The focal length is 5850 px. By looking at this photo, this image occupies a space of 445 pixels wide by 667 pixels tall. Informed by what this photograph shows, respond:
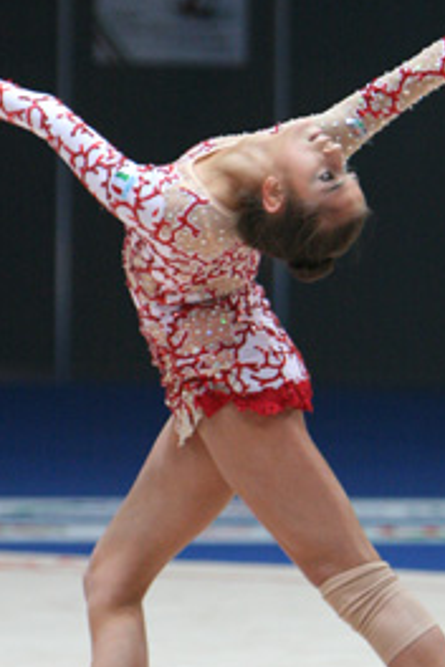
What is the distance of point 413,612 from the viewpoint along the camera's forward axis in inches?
382

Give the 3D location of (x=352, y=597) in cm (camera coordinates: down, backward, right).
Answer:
(44, -968, 22)

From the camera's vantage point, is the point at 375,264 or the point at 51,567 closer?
the point at 51,567

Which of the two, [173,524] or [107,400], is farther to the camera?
[107,400]

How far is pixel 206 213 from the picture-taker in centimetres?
948

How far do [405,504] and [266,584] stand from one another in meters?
4.79

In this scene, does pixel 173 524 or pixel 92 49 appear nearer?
pixel 173 524

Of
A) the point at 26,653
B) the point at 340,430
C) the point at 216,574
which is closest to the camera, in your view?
the point at 26,653

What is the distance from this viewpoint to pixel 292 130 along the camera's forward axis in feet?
31.6

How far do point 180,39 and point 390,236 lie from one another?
1.78 meters

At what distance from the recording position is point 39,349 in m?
34.4

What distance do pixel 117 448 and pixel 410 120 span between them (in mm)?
6763

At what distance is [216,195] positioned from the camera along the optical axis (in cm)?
952

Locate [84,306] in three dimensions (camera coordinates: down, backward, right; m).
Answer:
(-0.15, -34.08, -0.80)

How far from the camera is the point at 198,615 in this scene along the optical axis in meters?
15.9

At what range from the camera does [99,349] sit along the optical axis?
34.2 meters

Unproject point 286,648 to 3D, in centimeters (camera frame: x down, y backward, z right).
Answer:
(79, -1475, 16)

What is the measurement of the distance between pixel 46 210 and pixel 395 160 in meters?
2.37

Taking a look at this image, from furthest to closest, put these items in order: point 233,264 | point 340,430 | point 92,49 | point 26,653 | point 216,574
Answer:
point 92,49, point 340,430, point 216,574, point 26,653, point 233,264

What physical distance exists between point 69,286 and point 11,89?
954 inches

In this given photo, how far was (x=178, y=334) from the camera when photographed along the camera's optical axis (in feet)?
32.1

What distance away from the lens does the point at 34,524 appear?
2049 cm

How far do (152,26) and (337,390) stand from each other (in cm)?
235
